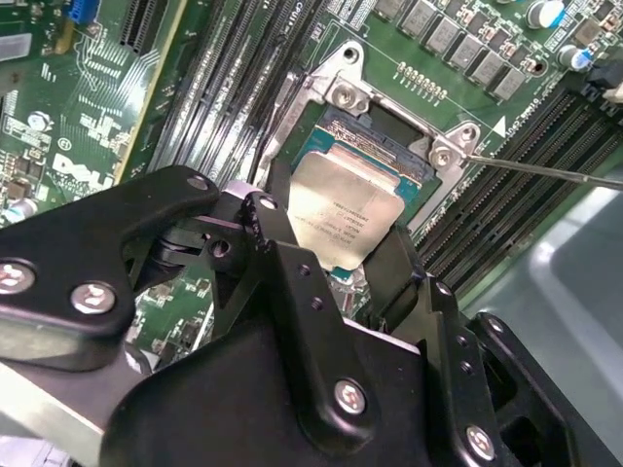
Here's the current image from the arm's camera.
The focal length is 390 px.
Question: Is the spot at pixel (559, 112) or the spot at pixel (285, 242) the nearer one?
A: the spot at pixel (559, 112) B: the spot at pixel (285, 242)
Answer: B

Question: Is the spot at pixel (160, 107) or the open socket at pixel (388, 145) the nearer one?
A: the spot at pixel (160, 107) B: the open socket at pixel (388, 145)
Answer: A

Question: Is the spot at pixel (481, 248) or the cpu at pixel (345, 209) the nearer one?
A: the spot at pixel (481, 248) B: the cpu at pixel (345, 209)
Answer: B

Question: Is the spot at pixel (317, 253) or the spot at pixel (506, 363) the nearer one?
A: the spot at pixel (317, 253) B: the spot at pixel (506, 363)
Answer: B

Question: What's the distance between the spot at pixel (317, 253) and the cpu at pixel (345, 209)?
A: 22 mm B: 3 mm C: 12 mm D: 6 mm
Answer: A

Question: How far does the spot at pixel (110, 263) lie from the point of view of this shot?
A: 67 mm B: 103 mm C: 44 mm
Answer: A

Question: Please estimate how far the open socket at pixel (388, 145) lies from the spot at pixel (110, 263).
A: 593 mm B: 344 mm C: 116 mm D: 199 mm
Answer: C

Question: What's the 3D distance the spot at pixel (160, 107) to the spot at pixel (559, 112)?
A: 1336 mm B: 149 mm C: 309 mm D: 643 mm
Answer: B

